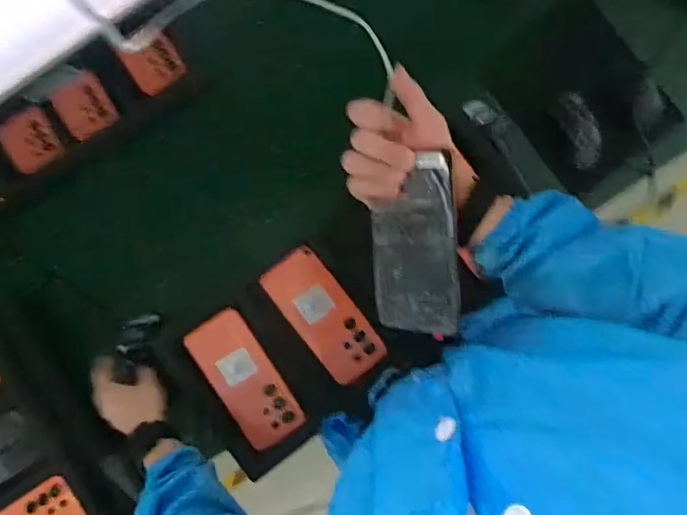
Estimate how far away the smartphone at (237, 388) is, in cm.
63.1
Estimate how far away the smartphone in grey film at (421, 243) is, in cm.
46.3
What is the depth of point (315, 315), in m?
0.624
